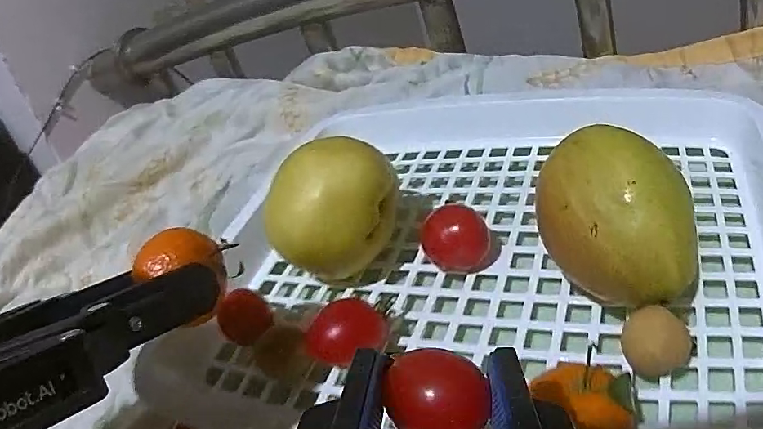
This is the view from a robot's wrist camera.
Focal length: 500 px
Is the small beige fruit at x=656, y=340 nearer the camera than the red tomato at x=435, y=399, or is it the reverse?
the red tomato
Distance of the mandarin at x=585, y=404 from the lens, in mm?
147 mm
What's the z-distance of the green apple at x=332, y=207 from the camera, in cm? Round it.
23 cm
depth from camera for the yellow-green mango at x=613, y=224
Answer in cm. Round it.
18 cm
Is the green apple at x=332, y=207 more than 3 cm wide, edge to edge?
yes
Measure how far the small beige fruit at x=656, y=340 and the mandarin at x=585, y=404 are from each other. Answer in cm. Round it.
4 cm
